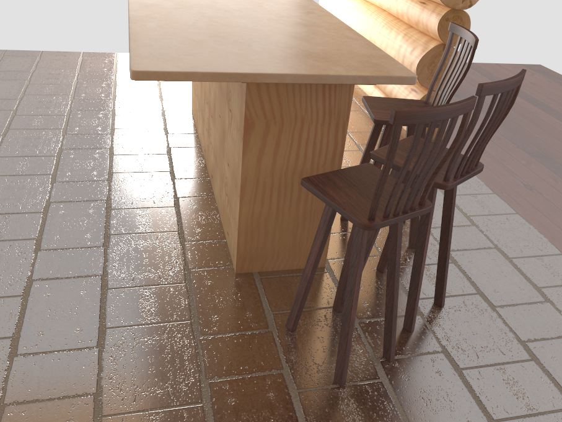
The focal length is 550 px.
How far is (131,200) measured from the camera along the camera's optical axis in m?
3.70

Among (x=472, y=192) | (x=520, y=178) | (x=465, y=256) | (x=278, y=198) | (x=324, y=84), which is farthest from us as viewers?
(x=520, y=178)

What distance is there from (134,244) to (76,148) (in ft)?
4.71

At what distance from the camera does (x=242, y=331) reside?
2714 millimetres

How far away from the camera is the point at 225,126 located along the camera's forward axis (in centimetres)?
323

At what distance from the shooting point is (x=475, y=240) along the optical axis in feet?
12.0

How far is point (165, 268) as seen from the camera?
3.10m

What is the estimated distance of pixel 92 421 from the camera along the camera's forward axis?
2.20 meters

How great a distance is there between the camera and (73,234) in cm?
330

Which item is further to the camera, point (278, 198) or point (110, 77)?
point (110, 77)

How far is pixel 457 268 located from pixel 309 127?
1.36m

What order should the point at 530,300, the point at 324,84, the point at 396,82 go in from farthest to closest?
the point at 530,300 → the point at 324,84 → the point at 396,82

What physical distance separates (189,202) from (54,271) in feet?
3.41

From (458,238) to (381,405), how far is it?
1.60 meters

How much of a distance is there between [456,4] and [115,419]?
390cm

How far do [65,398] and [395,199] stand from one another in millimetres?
1593

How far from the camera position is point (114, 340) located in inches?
102

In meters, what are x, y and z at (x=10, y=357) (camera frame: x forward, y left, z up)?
(2.45, 1.20, -0.65)

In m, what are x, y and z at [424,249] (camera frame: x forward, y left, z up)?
(2.63, -0.69, -0.19)

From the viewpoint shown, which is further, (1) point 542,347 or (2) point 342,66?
(1) point 542,347

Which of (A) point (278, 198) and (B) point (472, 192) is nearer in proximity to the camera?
(A) point (278, 198)

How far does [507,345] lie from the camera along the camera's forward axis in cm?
279

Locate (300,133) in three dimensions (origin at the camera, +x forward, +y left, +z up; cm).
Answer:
(275, -10, 39)
